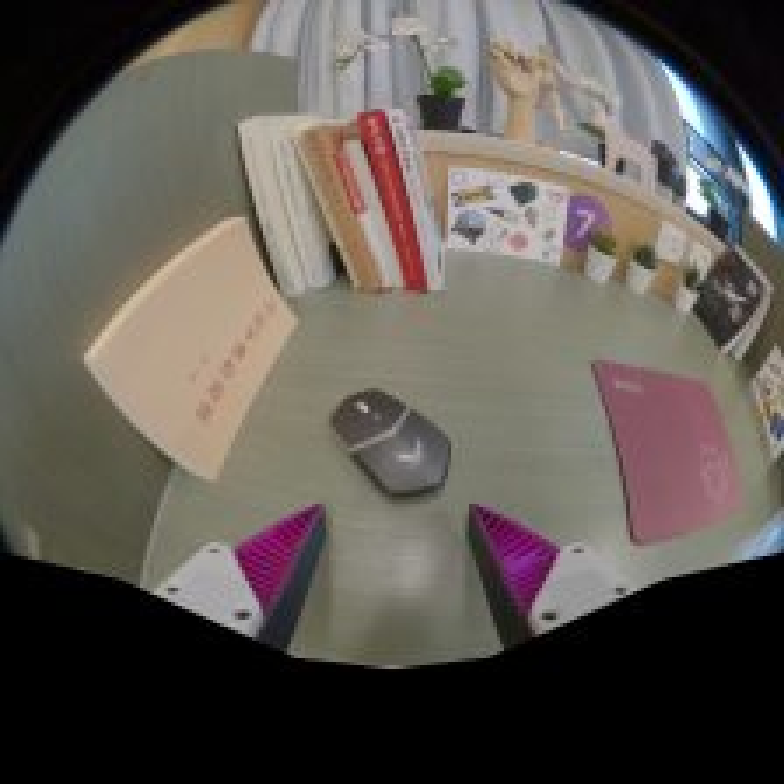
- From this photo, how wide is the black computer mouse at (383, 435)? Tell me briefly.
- Maybe 5.3 cm.
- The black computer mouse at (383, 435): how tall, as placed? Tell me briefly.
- It stands 3.1 cm high.
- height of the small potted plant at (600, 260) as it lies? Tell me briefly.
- Its top is 8.8 cm up.
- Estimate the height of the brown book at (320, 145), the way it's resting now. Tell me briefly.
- Its top is 22.0 cm up.
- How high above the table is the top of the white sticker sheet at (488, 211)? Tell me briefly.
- Its top is 13.7 cm up.
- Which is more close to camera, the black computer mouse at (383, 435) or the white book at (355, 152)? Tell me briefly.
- The black computer mouse is nearer.
